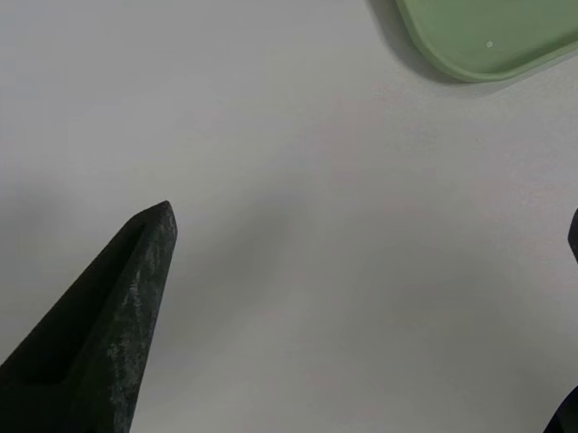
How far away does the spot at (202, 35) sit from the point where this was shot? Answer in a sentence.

The spot at (202, 35) sits 21 centimetres from the camera.

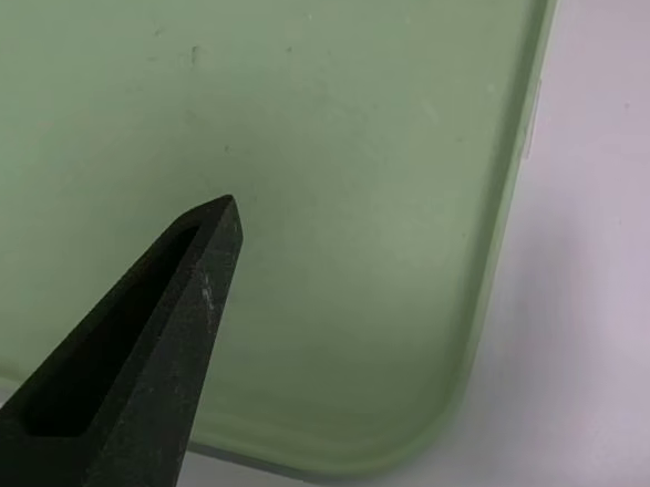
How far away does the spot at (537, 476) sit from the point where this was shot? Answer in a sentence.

The spot at (537, 476) sits 19 centimetres from the camera.

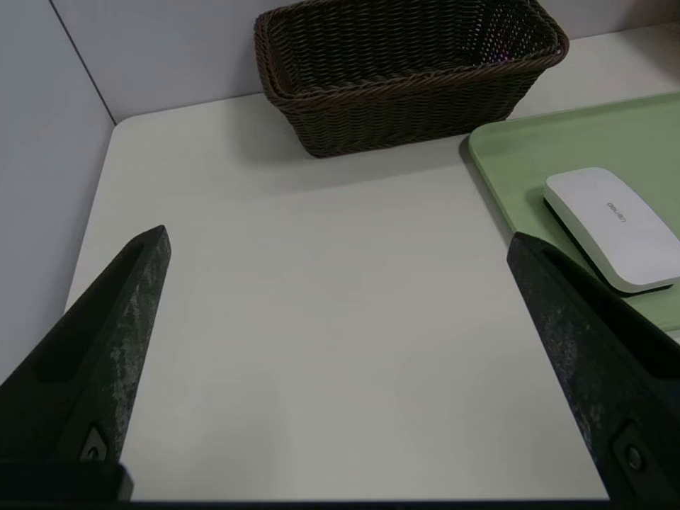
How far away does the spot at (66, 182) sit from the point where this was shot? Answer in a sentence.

The spot at (66, 182) sits 47 centimetres from the camera.

